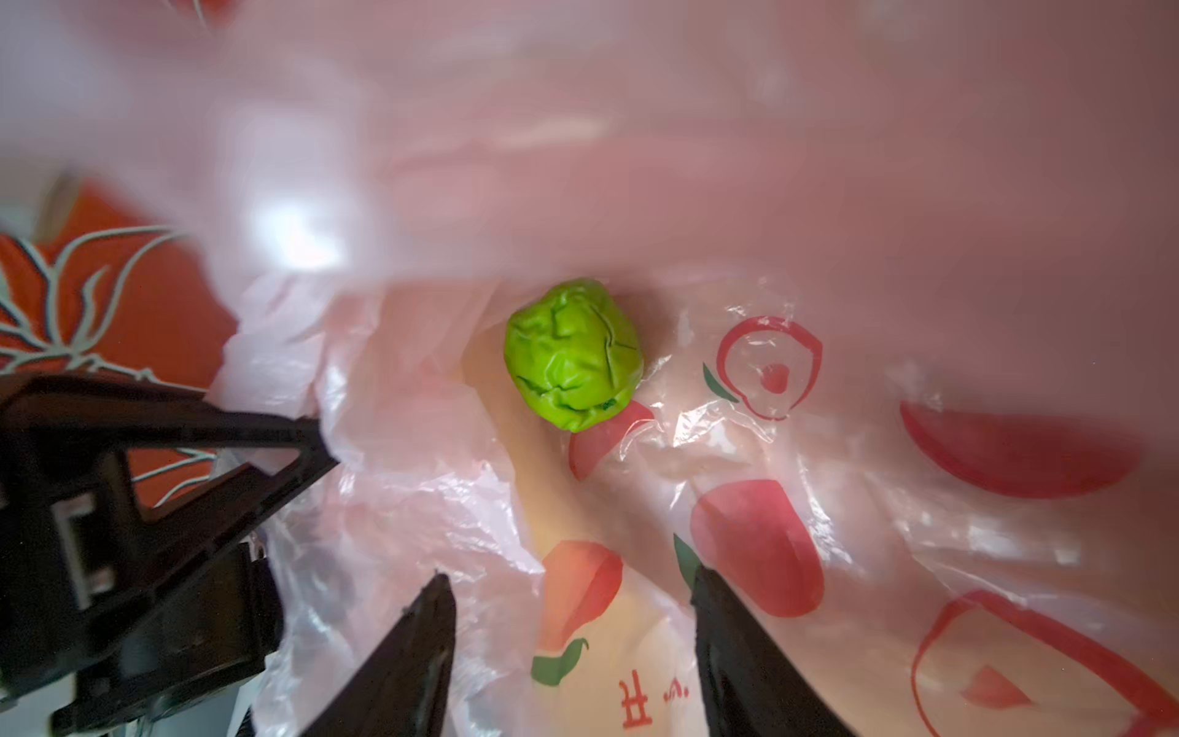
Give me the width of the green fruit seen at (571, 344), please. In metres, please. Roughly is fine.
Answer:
approximately 0.06 metres
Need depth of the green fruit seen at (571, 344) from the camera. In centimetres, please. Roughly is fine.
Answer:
approximately 18 centimetres
